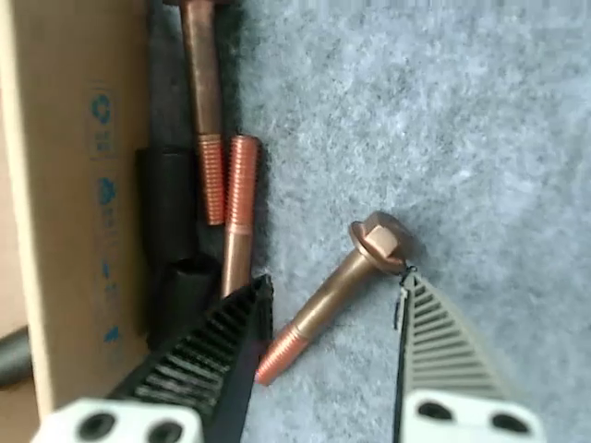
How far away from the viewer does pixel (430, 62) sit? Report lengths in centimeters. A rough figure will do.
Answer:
Looks like 11 centimeters.
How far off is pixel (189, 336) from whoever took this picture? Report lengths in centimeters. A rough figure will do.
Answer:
Looks like 10 centimeters.
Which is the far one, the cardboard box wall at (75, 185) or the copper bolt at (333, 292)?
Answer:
My answer is the copper bolt.
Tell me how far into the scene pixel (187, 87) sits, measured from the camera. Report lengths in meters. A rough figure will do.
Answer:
About 0.13 meters.
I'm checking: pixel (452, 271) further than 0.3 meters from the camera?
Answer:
Nope
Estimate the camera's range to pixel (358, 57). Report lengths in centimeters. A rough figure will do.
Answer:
12 centimeters.
